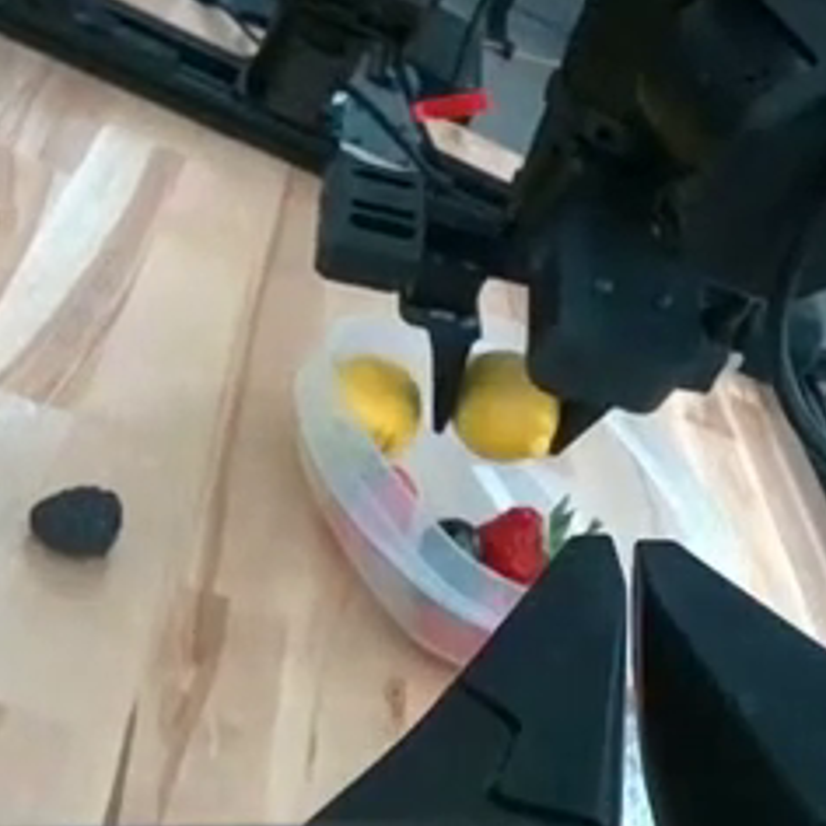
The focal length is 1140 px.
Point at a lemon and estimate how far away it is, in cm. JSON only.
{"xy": [505, 411], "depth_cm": 43.4}
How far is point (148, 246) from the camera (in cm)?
51.7
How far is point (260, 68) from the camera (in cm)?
63.5
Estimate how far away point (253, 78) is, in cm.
64.3
